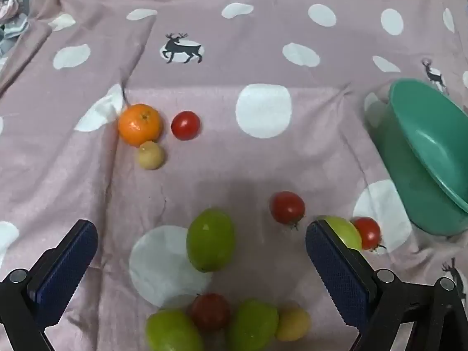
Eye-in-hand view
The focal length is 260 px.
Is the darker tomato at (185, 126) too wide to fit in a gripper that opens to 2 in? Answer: No.
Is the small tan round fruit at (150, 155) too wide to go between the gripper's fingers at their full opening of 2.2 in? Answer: No.
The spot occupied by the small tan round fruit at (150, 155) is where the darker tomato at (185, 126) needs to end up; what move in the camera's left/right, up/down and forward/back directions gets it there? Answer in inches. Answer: left by 1.2, down by 1.2, back by 1.1
